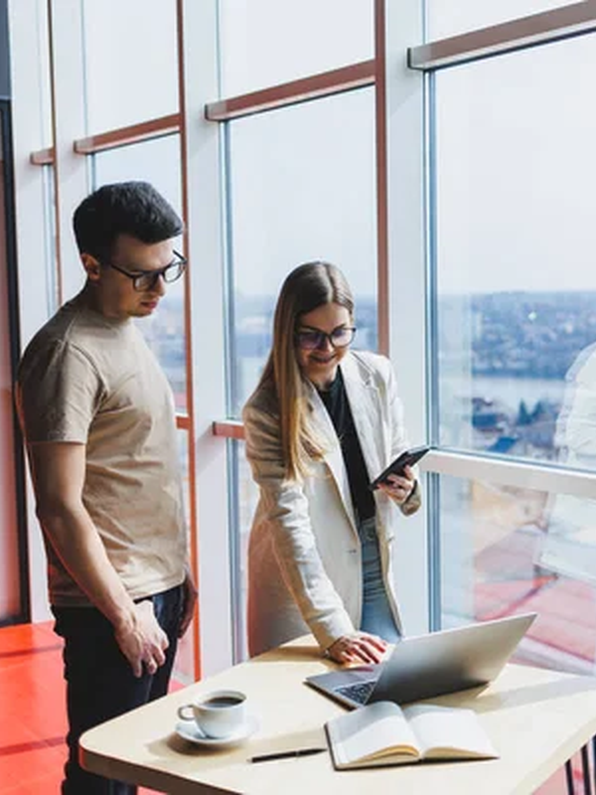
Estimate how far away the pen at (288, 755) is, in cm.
174.4
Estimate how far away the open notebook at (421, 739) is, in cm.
176.0
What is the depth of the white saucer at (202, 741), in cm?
177.7
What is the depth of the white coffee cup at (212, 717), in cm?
177.8
